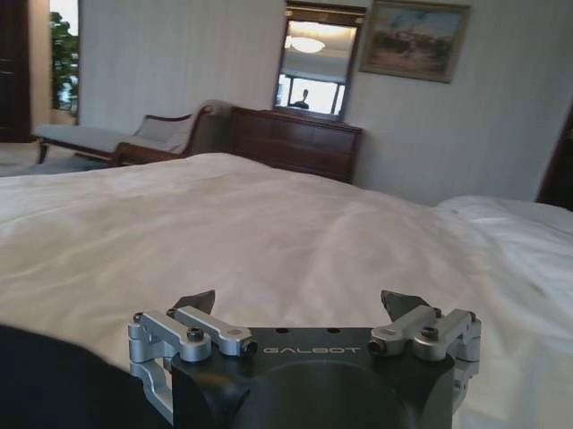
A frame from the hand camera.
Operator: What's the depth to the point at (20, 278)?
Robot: It's 0.374 m away.
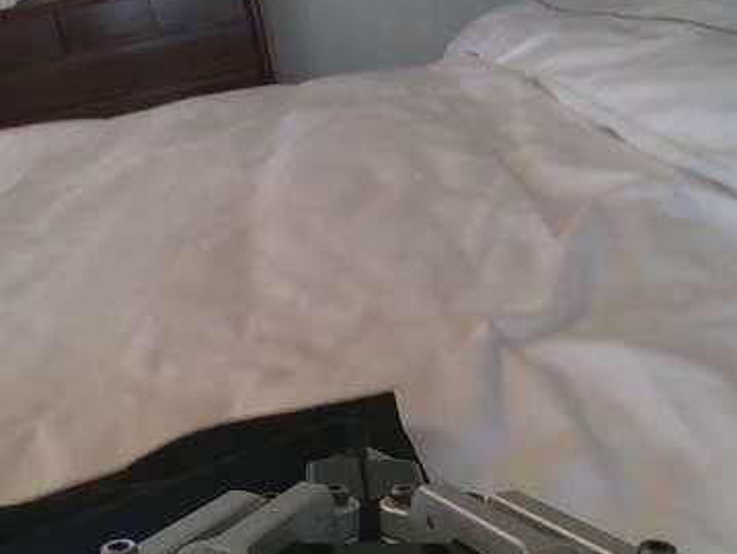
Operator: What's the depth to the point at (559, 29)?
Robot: It's 1.220 m away.
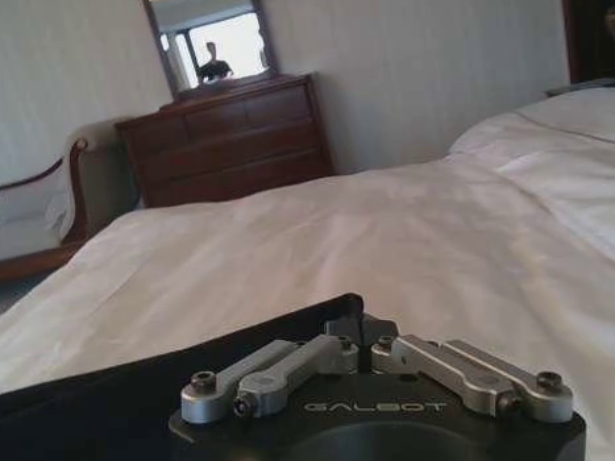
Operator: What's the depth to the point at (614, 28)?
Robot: It's 1.909 m away.
